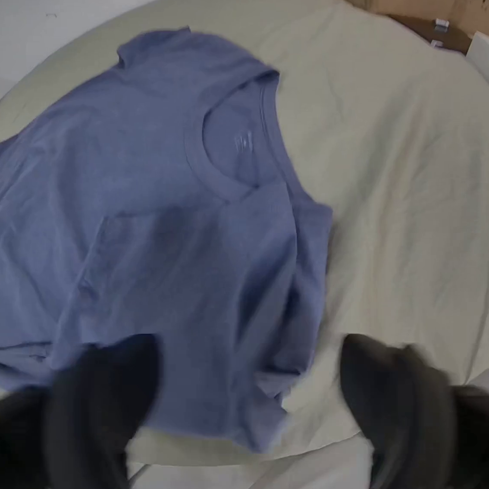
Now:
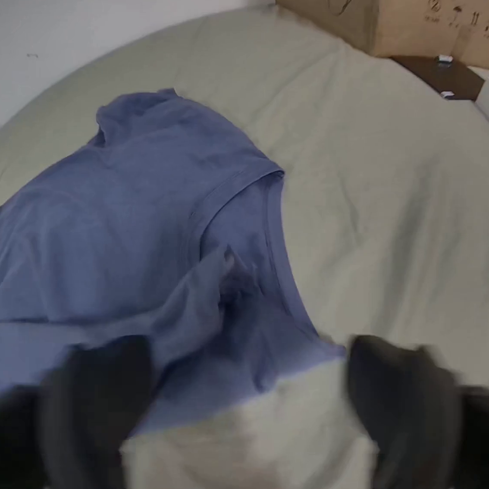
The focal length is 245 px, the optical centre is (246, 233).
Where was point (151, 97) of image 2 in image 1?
[168, 32]
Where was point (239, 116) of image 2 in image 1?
[245, 42]
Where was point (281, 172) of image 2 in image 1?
[276, 73]
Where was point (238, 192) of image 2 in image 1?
[239, 86]
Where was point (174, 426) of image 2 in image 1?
[157, 276]
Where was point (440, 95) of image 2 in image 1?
[430, 43]
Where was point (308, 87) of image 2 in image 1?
[308, 27]
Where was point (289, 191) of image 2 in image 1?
[284, 88]
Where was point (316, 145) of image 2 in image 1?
[310, 61]
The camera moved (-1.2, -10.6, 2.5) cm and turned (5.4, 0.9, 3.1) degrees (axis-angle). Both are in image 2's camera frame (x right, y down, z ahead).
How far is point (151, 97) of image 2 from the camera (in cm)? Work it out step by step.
Same point in image 1: (168, 32)
Lens distortion: too large to triangulate
Estimated depth ≈ 33.0 cm
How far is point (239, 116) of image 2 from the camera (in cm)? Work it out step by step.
Same point in image 1: (245, 42)
Lens distortion: too large to triangulate
Estimated depth ≈ 30.3 cm
